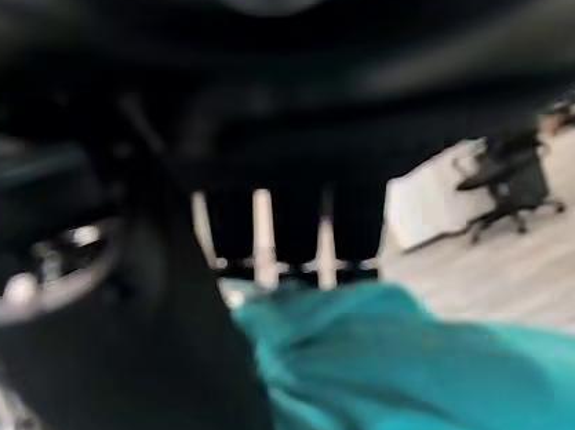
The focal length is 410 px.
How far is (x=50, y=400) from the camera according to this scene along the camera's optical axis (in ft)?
0.202

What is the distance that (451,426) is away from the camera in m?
0.085

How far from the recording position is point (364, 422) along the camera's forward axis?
0.287 feet

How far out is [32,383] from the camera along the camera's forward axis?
6.0 cm

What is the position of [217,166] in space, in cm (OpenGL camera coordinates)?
(-1.1, 0.7, -6.6)

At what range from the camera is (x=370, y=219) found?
0.386 ft

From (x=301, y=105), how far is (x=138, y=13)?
0.022 metres

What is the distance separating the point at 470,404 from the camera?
0.088 metres

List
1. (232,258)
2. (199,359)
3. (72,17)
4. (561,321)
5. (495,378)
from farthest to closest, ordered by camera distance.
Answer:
(561,321) > (232,258) > (495,378) > (199,359) > (72,17)

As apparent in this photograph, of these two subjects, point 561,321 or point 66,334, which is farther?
point 561,321

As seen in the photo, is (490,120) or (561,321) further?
(561,321)

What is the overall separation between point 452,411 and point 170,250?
7.1cm

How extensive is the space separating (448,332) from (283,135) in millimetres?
69

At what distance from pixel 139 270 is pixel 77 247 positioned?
1.0 centimetres

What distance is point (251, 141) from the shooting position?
2.46 inches

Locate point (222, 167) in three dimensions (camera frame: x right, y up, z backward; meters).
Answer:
(-0.010, 0.007, -0.066)

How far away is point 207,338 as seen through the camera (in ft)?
0.231

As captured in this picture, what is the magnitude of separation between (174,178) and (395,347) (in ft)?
0.224

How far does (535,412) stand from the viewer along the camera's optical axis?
0.276 feet

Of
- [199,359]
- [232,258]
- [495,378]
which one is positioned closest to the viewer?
[199,359]

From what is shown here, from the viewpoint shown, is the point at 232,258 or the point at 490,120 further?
the point at 232,258

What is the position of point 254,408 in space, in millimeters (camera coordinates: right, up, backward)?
(-7, -39, -80)
